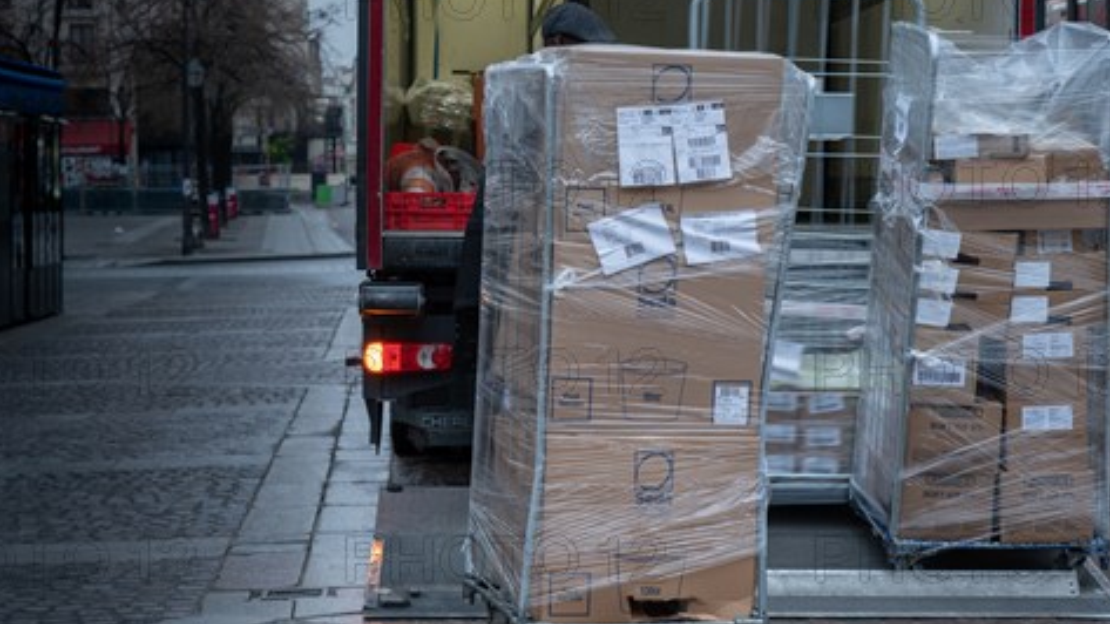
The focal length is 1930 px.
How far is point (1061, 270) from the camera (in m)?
7.027
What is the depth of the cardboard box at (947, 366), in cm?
705.5
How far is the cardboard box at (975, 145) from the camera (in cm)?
695.3
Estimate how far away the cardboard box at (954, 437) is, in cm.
708.2
